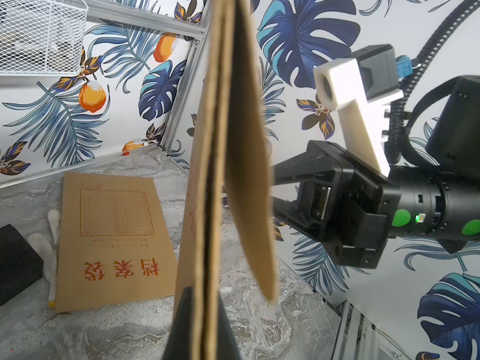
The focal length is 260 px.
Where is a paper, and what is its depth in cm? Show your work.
Location: (115, 250)
Edge pixels: (60, 241), (172, 249)
Size in the image = √((172 - 60)² + (249 - 241)²) = 112 px
True size ≈ 23.5 cm
Depth = focal length × true size / size in the image = 260 × 23.5 / 112 = 54.6 cm
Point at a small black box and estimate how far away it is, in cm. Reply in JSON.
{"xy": [4, 261], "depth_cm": 41.2}
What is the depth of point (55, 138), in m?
0.62
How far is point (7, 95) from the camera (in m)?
0.49
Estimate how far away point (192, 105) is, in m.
0.89
